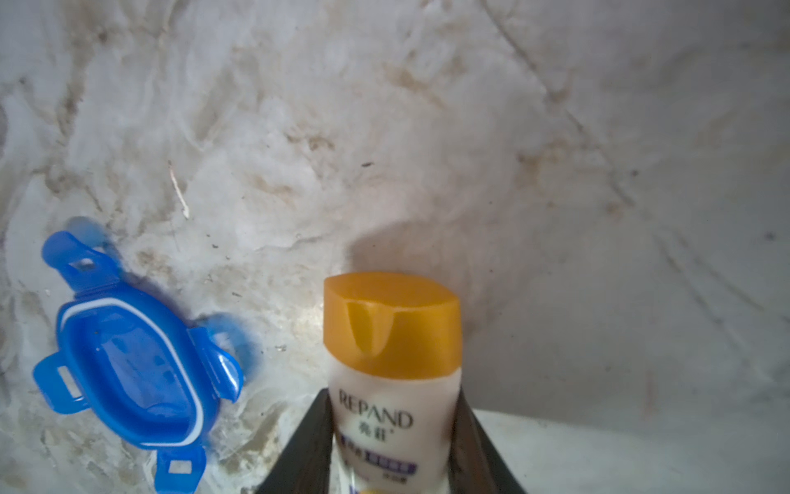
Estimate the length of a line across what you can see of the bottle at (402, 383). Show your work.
True size ≈ 3.5 cm
Opposite edges: (328, 383), (460, 383)
Apparent size = 460 - 328 = 132 px
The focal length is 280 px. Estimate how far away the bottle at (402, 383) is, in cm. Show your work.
Depth = focal length * true size / apparent size = 280 * 3.5 / 132 = 7.4 cm
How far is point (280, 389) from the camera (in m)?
0.118
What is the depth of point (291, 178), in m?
0.089
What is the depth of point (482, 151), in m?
0.073
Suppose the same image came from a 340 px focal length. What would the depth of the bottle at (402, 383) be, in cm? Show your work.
Depth = focal length * true size / apparent size = 340 * 3.5 / 132 = 9.0 cm
